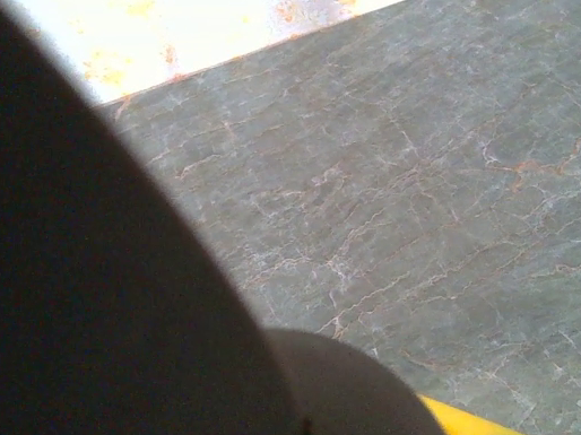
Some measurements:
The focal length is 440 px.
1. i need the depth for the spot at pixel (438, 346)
265 millimetres.
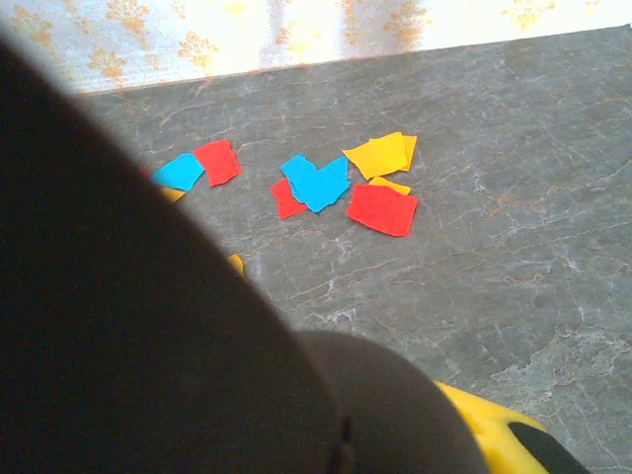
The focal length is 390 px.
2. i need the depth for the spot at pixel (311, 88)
500 millimetres.
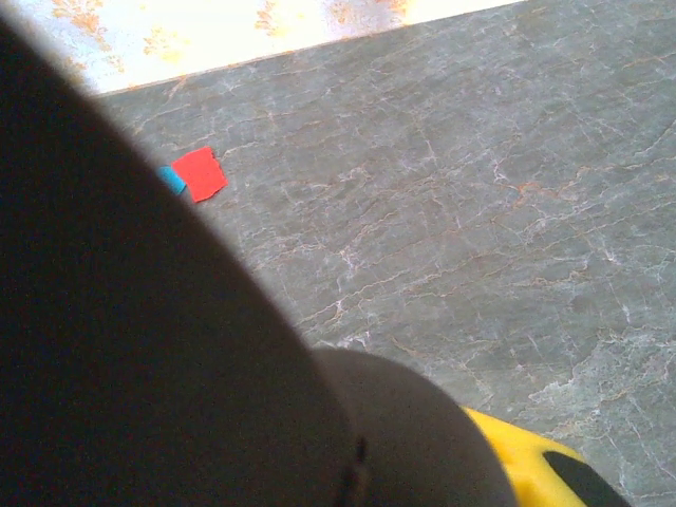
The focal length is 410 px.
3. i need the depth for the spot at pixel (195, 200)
395 millimetres.
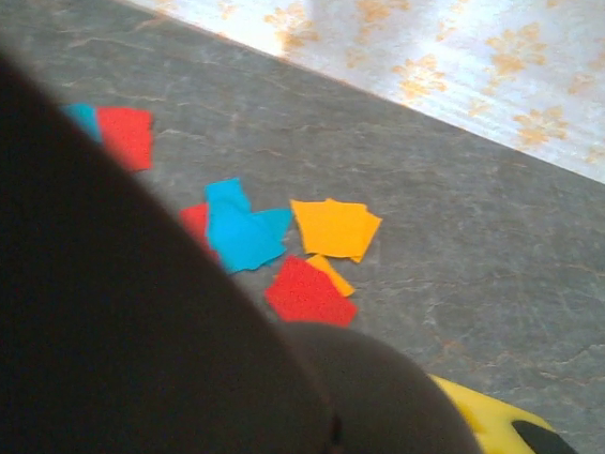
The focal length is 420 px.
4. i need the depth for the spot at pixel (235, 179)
346 millimetres.
